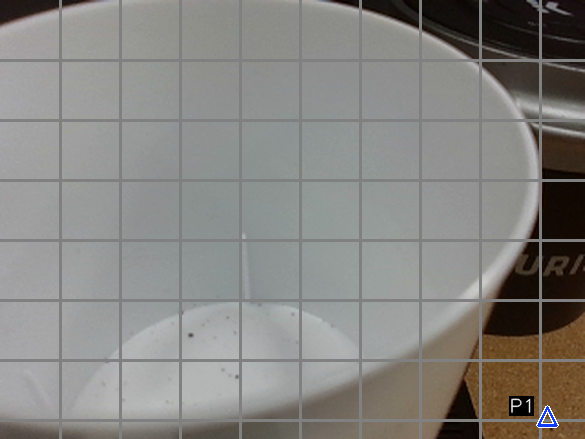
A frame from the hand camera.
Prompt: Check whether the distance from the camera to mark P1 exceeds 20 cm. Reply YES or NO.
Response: YES.

